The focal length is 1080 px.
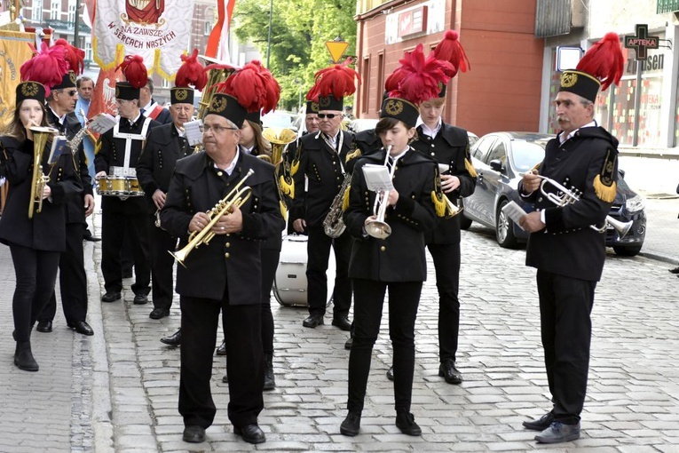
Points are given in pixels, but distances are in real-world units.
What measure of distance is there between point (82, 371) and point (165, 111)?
5.18 metres

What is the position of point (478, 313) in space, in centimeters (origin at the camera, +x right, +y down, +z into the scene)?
(142, 89, 1102)

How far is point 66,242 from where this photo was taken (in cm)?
866

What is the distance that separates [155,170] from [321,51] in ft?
138

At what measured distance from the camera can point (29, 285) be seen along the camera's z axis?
7836 mm

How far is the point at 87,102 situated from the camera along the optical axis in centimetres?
1638

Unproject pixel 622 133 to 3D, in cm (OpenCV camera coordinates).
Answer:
(746, -244, 2850)

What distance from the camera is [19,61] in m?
16.1

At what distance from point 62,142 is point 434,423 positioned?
10.9ft

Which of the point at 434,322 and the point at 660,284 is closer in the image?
the point at 434,322

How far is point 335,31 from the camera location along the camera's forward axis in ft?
168

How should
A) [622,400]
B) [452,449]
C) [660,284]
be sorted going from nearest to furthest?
[452,449] < [622,400] < [660,284]

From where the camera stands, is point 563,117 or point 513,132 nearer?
point 563,117

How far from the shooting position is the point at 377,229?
6250mm

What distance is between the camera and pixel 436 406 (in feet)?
23.7

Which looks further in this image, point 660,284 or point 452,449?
point 660,284

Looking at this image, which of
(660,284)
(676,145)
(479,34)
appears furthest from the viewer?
(479,34)

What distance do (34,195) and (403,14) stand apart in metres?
36.1

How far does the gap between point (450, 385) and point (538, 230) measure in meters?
1.76

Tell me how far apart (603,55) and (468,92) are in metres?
29.2

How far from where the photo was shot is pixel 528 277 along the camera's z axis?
13.8 m

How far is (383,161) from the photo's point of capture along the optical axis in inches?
258

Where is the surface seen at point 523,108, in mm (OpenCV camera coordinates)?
(6015, -3850, 35438)
